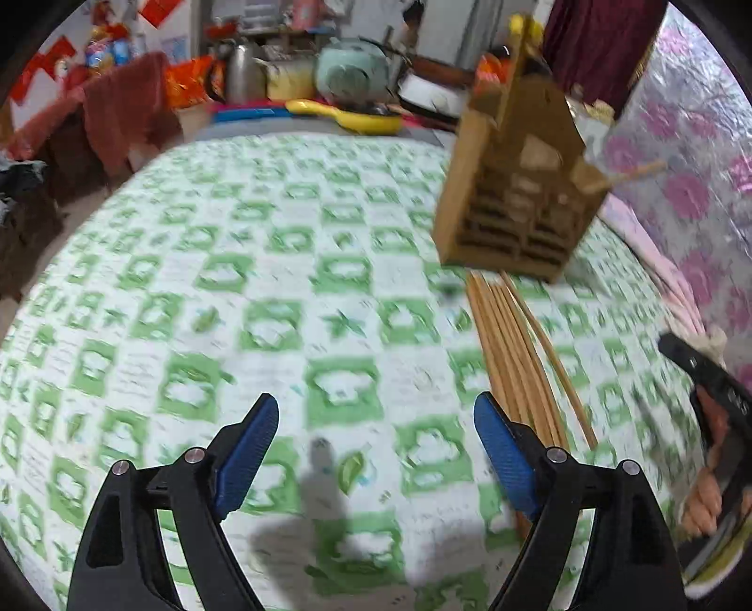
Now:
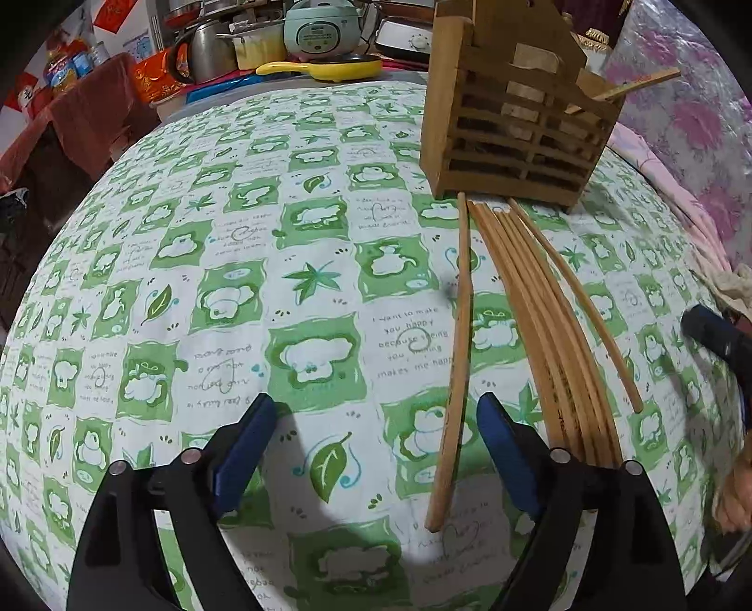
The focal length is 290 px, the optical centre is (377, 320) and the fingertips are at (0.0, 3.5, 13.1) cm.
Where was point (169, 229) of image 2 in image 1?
[211, 254]
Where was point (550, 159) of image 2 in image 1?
[539, 240]
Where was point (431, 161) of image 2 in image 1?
[442, 234]
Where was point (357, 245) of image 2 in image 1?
[378, 300]
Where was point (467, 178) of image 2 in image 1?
[470, 252]
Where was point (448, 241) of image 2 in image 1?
[449, 305]
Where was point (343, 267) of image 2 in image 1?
[366, 317]
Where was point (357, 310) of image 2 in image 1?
[377, 352]
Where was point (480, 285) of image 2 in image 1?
[471, 342]
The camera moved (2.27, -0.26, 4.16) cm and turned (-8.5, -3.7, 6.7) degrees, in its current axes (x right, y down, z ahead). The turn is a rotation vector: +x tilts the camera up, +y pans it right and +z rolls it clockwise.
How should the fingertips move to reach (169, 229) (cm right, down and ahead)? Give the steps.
Match in image 1: (211, 254)
Lens distortion: too large to triangulate
Estimated depth ≈ 17.1 cm
Right of the camera ≈ -15.8 cm
Down from the camera ≈ -6.9 cm
From the fingertips = (right, down, depth) - fingertips = (-15.8, -6.9, 17.1) - (0.0, 3.5, 13.1) = (-15.8, -10.4, 4.0) cm
Between the fingers? no
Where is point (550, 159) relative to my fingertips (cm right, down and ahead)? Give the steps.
Match in image 1: (539, 240)
Lens distortion: too large to triangulate
Estimated depth ≈ 17.1 cm
Right of the camera ≈ 13.5 cm
Down from the camera ≈ -12.6 cm
From the fingertips = (right, down, depth) - fingertips = (13.5, -12.6, 17.1) - (0.0, 3.5, 13.1) = (13.5, -16.1, 4.0) cm
Between the fingers? no
